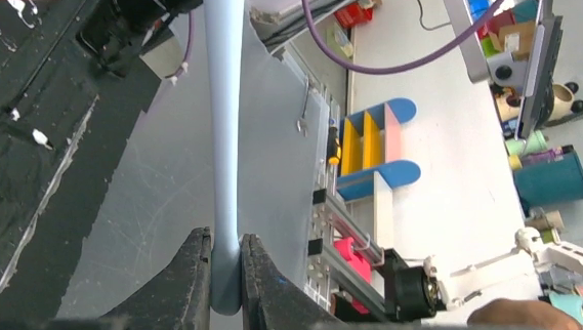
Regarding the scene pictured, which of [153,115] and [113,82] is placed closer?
[113,82]

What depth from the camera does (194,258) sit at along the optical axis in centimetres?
10.5

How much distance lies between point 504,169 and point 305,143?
1903 millimetres

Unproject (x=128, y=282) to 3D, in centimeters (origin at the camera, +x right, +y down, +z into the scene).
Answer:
(-16.6, 12.0, 43.1)

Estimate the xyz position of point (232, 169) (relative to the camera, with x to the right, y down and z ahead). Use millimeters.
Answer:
(-16, 1, 117)

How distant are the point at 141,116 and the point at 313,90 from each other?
0.530 m

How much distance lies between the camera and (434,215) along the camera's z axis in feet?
8.110

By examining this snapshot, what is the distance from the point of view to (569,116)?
278.0cm

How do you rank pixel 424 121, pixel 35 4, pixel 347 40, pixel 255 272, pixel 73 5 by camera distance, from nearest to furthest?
pixel 255 272 < pixel 35 4 < pixel 73 5 < pixel 424 121 < pixel 347 40

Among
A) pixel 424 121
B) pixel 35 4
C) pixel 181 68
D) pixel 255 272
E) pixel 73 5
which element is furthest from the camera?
pixel 424 121

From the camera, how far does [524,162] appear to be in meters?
2.632

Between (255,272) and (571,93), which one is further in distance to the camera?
(571,93)

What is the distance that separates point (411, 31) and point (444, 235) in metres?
1.703

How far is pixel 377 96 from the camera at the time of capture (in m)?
3.260

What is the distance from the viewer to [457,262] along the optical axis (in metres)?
2.265

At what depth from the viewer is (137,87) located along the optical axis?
0.523 meters

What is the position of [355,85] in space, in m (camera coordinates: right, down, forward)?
(0.465, -0.597, 3.466)

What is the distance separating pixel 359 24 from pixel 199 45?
3.357 meters

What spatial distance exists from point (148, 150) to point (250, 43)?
0.368 meters

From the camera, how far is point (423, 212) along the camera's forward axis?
2520 millimetres

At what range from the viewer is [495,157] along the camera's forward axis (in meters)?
2.522

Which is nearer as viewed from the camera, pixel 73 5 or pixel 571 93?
pixel 73 5

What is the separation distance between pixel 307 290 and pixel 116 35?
0.490 meters
